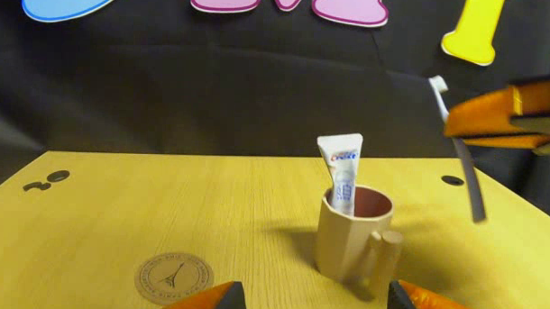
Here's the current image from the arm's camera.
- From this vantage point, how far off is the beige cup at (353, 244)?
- about 25.3 cm
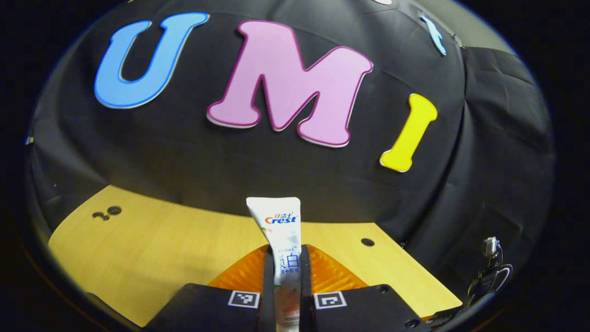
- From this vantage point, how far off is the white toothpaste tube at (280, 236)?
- about 11.6 cm
